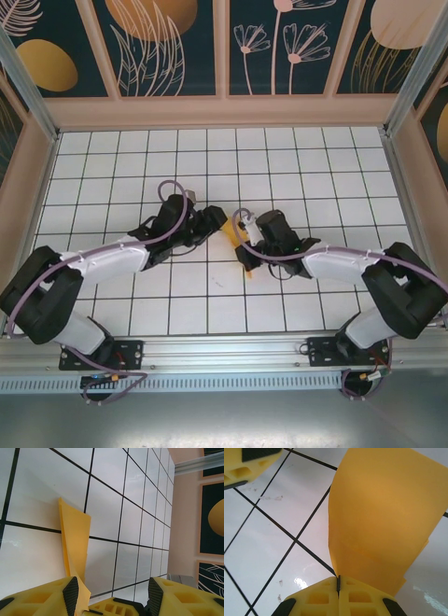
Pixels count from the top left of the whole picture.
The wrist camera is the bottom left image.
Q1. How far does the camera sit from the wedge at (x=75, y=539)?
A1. Approx. 7.9 in

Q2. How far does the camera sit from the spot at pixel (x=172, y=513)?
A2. Approx. 26.1 in

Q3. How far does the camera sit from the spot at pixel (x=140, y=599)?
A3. Approx. 15.3 in

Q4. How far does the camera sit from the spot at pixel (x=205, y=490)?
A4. Approx. 23.9 in

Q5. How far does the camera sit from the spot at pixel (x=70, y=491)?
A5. Approx. 7.6 in

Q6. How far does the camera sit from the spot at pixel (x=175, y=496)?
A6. Approx. 26.3 in

